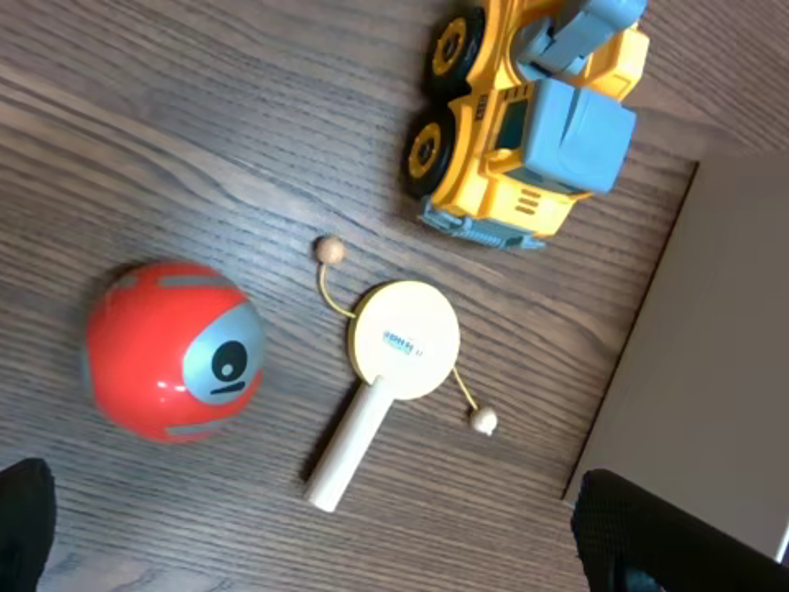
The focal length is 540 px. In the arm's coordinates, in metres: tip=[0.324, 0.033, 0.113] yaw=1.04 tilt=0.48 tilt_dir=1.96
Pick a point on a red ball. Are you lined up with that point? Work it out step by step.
Red ball: at (175, 336)
Going straight down, the gripper lands at: (245, 387)
Offset right in the picture ≈ -0.022 m
Offset up in the picture ≈ 0.017 m
Picture right, in the arm's axes = (cos(yaw), sin(yaw)) = (cos(1.04), sin(1.04)) = (0.506, 0.862)
Picture up, in the arm's axes = (-sin(yaw), cos(yaw)) = (-0.862, 0.506)
Move = offset right · picture right + offset up · picture up = -0.022 · (0.506, 0.862) + 0.017 · (-0.862, 0.506) = (-0.026, -0.010) m
Goal = tip + move = (0.324, 0.033) + (-0.026, -0.010) = (0.298, 0.023) m
Length of the move = √((-0.026)² + (-0.010)²) = 0.028 m
Lined up (within 0.02 m)? 0.028 ≥ 0.02, so no
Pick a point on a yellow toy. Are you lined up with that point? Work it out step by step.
Yellow toy: at (518, 148)
Going straight down, the gripper lands at: (245, 387)
Offset right in the picture ≈ 0.089 m
Offset up in the picture ≈ 0.076 m
Picture right, in the arm's axes = (cos(yaw), sin(yaw)) = (cos(1.04), sin(1.04)) = (0.506, 0.862)
Picture up, in the arm's axes = (-sin(yaw), cos(yaw)) = (-0.862, 0.506)
Move = offset right · picture right + offset up · picture up = 0.089 · (0.506, 0.862) + 0.076 · (-0.862, 0.506) = (-0.020, 0.115) m
Goal = tip + move = (0.324, 0.033) + (-0.020, 0.115) = (0.304, 0.148) m
Length of the move = √((-0.020)² + 0.115²) = 0.117 m
Lined up (within 0.02 m)? 0.117 ≥ 0.02, so no
